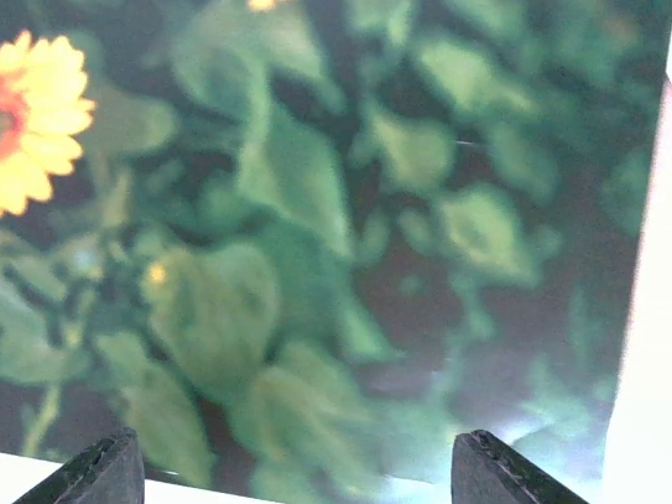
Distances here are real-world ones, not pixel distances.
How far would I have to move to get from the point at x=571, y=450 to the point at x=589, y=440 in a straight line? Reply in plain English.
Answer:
Going straight from the point at x=571, y=450 to the point at x=589, y=440 covers 0.6 centimetres.
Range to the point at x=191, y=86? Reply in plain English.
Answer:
The point at x=191, y=86 sits 13.4 centimetres from the camera.
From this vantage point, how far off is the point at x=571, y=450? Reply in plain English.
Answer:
The distance between the lens and the point at x=571, y=450 is 15.2 centimetres.
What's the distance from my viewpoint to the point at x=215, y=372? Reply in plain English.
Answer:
From where the picture was taken, the point at x=215, y=372 is about 13.3 centimetres away.
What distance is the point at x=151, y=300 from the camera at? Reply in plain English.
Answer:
The range from the camera to the point at x=151, y=300 is 13.1 centimetres.
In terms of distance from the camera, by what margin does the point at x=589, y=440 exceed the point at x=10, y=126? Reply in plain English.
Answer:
Measured from the camera, the point at x=589, y=440 sits behind the point at x=10, y=126 by 2.9 centimetres.
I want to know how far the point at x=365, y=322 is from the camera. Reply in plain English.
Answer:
The camera is separated from the point at x=365, y=322 by 14.1 centimetres.
